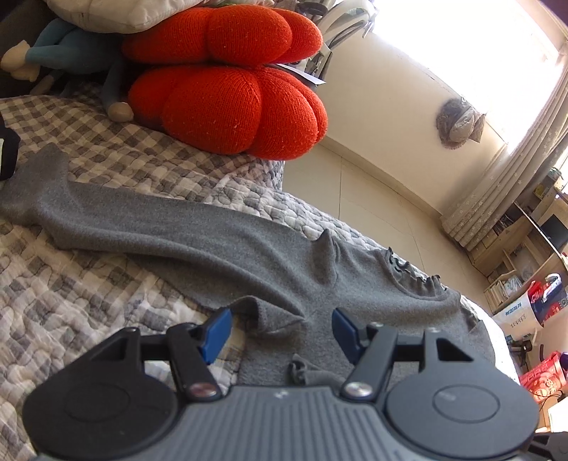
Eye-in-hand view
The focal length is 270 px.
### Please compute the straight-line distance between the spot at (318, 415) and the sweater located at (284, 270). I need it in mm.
184

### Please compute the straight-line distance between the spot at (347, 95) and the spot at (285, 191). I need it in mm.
1159

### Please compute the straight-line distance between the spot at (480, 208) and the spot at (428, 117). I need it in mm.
853

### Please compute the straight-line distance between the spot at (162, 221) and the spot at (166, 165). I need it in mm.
94

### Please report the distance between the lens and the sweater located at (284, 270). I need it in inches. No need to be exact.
9

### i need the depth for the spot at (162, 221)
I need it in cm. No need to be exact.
22

